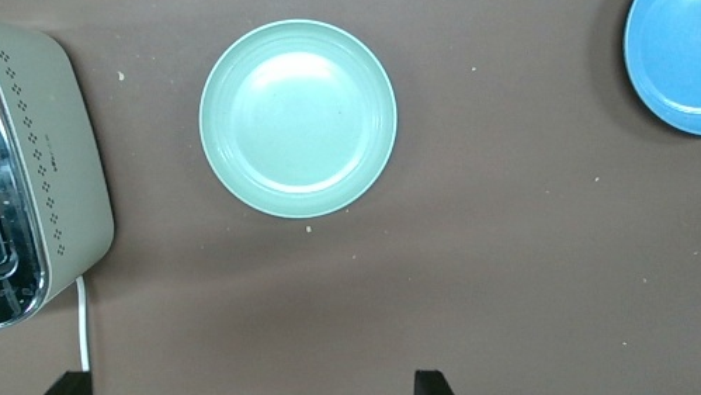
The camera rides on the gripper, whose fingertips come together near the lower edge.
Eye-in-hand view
<question>how far left right up down to get on the toaster at (2, 78)
[1] left 21 centimeters; up 11 centimeters
[2] right 21 centimeters; down 11 centimeters
[3] left 21 centimeters; down 11 centimeters
[4] right 21 centimeters; up 11 centimeters</question>
<answer>1</answer>
<question>how much further forward from fingertips to the mint-green plate at (299, 110)
[1] 41 centimeters
[2] 66 centimeters
[3] 25 centimeters</question>
<answer>1</answer>
<question>hmm, the mint-green plate at (299, 110)... left of my hand or right?
[1] right
[2] left</question>
<answer>1</answer>
<question>Estimate how much forward motion is left before the fingertips come level with the toaster at (2, 78).
[1] 15 centimeters
[2] 9 centimeters
[3] 25 centimeters</question>
<answer>3</answer>
